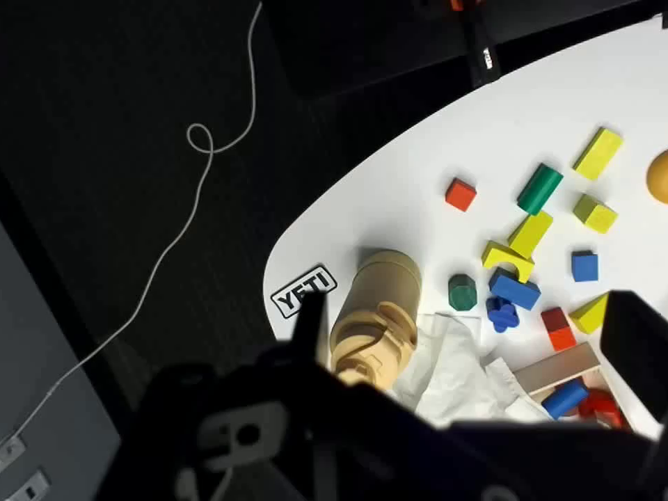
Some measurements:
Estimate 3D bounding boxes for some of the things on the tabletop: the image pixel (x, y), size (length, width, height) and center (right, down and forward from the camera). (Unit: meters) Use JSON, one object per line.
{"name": "green block", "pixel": [545, 179], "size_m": [0.056, 0.029, 0.029], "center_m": [0.252, -0.077, 0.618]}
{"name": "green block", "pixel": [462, 289], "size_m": [0.036, 0.032, 0.049], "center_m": [0.171, 0.051, 0.672]}

